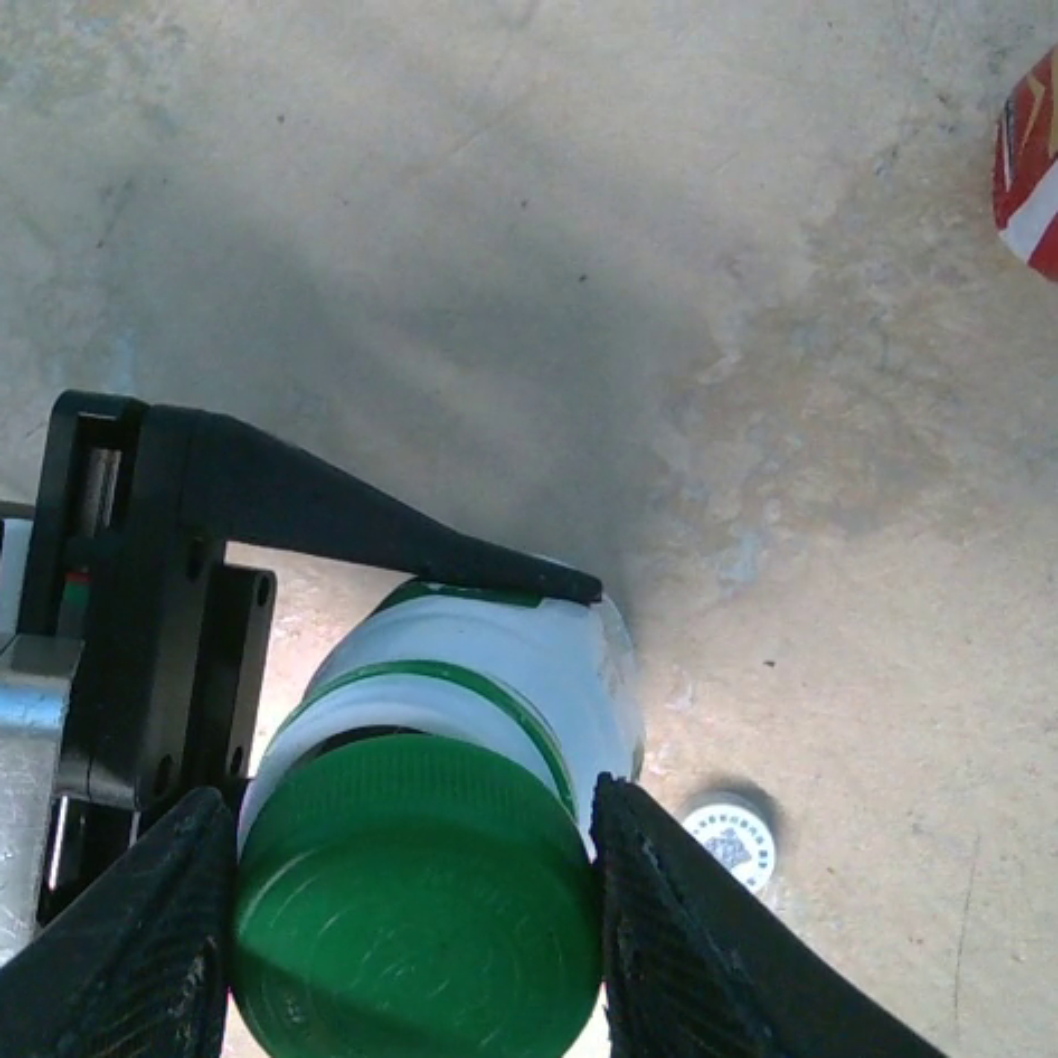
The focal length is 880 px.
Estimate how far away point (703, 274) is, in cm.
28.1
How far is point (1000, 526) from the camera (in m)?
0.26
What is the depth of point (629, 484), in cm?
28.5
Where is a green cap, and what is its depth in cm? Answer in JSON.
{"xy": [417, 904], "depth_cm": 8.6}
